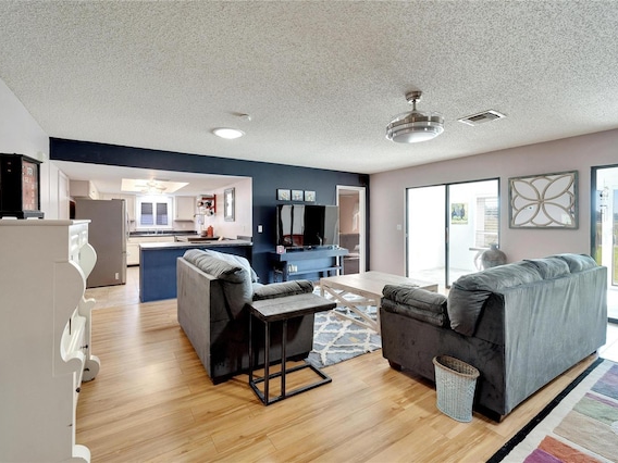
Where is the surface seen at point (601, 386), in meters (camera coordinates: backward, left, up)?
(-2.41, -2.26, -1.20)

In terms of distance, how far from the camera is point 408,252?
21.0ft

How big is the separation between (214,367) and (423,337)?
165 centimetres

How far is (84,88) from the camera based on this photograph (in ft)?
7.99

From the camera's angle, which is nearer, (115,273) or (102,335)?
(102,335)

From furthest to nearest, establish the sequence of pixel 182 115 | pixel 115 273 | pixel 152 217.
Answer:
1. pixel 152 217
2. pixel 115 273
3. pixel 182 115

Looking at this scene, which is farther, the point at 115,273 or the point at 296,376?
the point at 115,273

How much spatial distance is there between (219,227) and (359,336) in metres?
5.29

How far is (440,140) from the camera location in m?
4.18

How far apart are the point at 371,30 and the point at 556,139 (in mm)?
3869

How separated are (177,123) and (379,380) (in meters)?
3.29

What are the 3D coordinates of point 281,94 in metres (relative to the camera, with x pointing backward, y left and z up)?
(-2.59, 0.24, 1.18)

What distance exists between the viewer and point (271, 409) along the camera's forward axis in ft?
6.84

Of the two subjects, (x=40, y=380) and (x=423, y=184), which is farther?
(x=423, y=184)

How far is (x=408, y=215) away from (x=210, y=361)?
16.7 ft

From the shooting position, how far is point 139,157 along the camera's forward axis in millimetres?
4557

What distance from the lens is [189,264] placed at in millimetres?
3068

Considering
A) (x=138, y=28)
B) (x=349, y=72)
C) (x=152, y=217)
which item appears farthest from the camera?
(x=152, y=217)

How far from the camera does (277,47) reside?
188 centimetres

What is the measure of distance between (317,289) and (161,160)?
3.42 m

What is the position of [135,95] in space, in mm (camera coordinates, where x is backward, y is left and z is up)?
(-2578, 1506, 1181)

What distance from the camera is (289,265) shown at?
5.71 m

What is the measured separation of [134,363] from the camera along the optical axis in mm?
2729
